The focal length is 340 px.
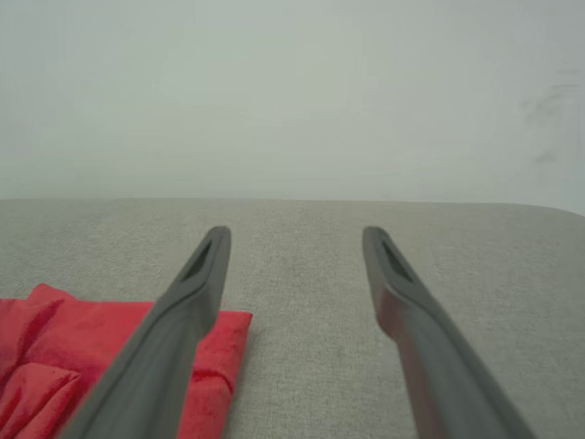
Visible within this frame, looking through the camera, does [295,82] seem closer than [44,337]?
No

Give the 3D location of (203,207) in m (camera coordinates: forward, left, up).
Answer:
(0.483, 0.129, 0.019)

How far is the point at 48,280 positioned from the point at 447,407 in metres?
0.389

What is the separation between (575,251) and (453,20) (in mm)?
386

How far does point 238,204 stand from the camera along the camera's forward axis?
0.495 meters

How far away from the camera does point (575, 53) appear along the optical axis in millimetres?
505

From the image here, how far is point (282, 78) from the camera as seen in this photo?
588mm

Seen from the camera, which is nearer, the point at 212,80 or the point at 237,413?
the point at 237,413

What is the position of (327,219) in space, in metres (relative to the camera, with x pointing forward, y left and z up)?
(0.432, -0.045, 0.001)

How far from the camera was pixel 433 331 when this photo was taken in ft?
0.231

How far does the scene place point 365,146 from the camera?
62.2 centimetres

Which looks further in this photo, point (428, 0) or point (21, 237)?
point (428, 0)

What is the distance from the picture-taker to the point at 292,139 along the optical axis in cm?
63.4

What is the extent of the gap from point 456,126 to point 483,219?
0.765 ft

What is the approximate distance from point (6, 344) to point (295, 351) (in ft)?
0.667

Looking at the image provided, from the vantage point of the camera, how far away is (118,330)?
23.2 centimetres

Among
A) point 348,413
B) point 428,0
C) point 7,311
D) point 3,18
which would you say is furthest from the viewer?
point 3,18

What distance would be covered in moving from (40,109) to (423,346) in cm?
85.9

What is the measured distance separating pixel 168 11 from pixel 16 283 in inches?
19.20

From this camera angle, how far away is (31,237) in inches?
16.43

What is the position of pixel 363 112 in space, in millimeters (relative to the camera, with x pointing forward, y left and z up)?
(596, -126, 194)

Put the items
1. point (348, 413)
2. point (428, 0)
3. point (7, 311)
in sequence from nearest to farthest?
point (348, 413) → point (7, 311) → point (428, 0)

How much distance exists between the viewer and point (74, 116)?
2.206 feet
